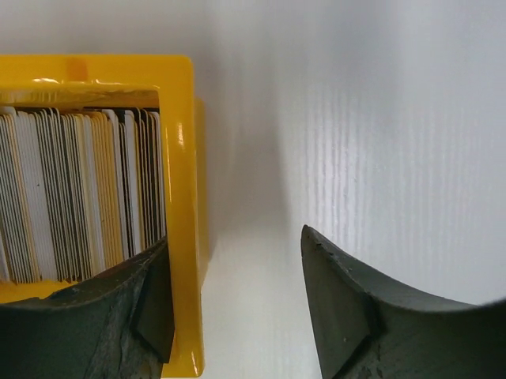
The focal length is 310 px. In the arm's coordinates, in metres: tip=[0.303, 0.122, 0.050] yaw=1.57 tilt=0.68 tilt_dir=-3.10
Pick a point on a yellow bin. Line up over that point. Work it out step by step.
Yellow bin: at (34, 80)
Where the gripper would land: (247, 214)
Gap right in the picture: about -0.064 m
Gap up in the picture: about 0.062 m
Picture right, in the arm's axes = (cos(yaw), sin(yaw)) = (cos(1.57), sin(1.57)) = (0.001, 1.000)
Picture up, in the arm's axes = (-sin(yaw), cos(yaw)) = (-1.000, 0.001)
Move = gap right * picture right + gap up * picture up = -0.064 * (0.001, 1.000) + 0.062 * (-1.000, 0.001) = (-0.062, -0.064) m
Target = tip + move = (0.303, 0.122) + (-0.062, -0.064) = (0.241, 0.058) m
Length of the move = sqrt((-0.062)^2 + (-0.064)^2) = 0.089 m
Lined up before moving (within 0.02 m)? 0.089 >= 0.02, so no
